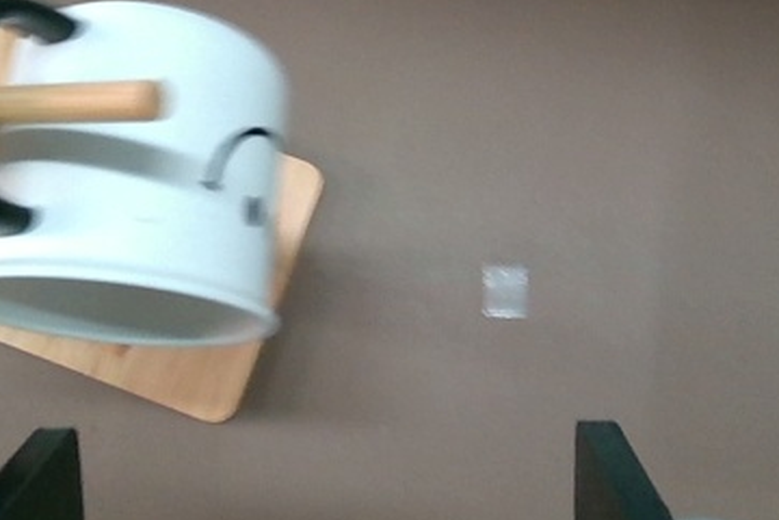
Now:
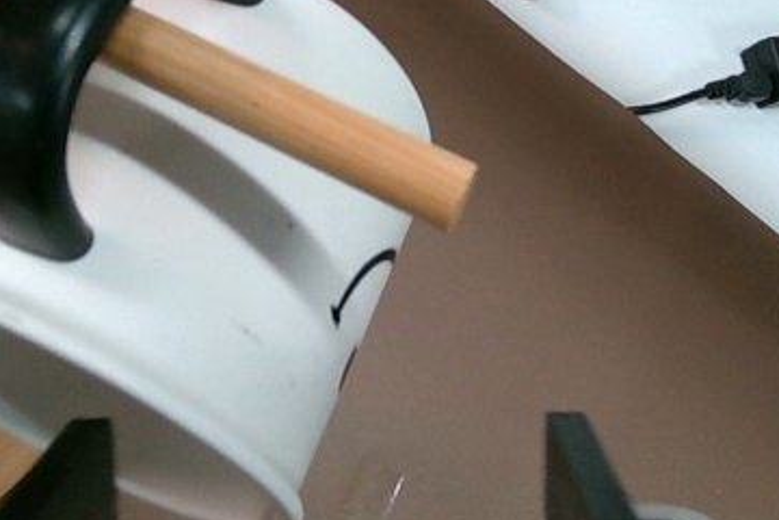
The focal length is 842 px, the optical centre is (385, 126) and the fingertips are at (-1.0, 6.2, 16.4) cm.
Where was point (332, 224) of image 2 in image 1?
[182, 135]
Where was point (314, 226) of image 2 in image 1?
[167, 142]
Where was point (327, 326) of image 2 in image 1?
[204, 194]
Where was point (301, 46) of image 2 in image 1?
[115, 45]
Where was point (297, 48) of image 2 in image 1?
[113, 48]
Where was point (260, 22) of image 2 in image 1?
[89, 42]
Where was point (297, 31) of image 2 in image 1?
[111, 36]
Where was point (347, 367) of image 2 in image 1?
[250, 209]
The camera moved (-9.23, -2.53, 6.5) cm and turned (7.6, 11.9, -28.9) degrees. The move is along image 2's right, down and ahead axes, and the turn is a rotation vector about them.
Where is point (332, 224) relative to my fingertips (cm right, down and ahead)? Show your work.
Same point in image 1: (182, 135)
Lens distortion: small
With the camera's turn undone = (182, 135) rotated by (-7.6, -11.9, 28.9) degrees = (-14, 95)
Parallax in x = -14 − 332 = -346 px
Pixels from centre = -14 − 385 = -399 px
Depth = (focal length × move right − pixels from centre × move ahead) ÷ parallax = (842 × (-9.23) − (-399) × 6.5) ÷ (-346) = (-7771.66 − (-2593.5)) ÷ (-346) = -5178.16 ÷ (-346) = 15.0 cm
Right of the camera = (x − centre x) × depth ÷ focal length = (332 − 385) × 15.0 ÷ 842 = -0.9 cm
Down from the camera = (y − centre y) × depth ÷ focal length = (224 − 126) × 15.0 ÷ 842 = 1.7 cm
From the fingertips = (right, down, depth) − fingertips = (-0.9, 1.7, 15.0) − (-1.0, 6.2, 16.4) = (0.1, -4.5, -1.4) cm
Between the fingers? no
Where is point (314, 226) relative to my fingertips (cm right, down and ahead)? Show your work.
Same point in image 1: (167, 142)
Lens distortion: small
With the camera's turn undone = (167, 142) rotated by (-7.6, -11.9, 28.9) degrees = (-34, 93)
Parallax in x = -34 − 314 = -348 px
Pixels from centre = -34 − 385 = -419 px
Depth = (focal length × move right − pixels from centre × move ahead) ÷ parallax = (842 × (-9.23) − (-419) × 6.5) ÷ (-348) = (-7771.66 − (-2723.5)) ÷ (-348) = -5048.16 ÷ (-348) = 14.5 cm
Right of the camera = (x − centre x) × depth ÷ focal length = (314 − 385) × 14.5 ÷ 842 = -1.2 cm
Down from the camera = (y − centre y) × depth ÷ focal length = (226 − 126) × 14.5 ÷ 842 = 1.7 cm
From the fingertips = (right, down, depth) − fingertips = (-1.2, 1.7, 14.5) − (-1.0, 6.2, 16.4) = (-0.2, -4.5, -1.9) cm
Between the fingers? no
